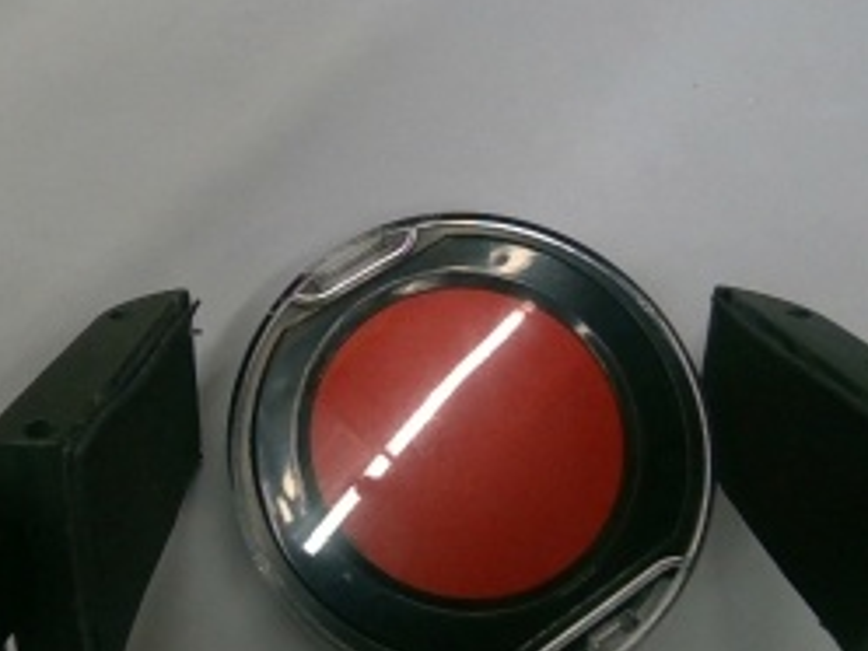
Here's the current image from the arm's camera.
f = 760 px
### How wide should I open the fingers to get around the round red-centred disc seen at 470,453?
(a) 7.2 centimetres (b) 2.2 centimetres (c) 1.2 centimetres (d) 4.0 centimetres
d

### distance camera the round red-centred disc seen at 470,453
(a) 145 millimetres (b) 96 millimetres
b

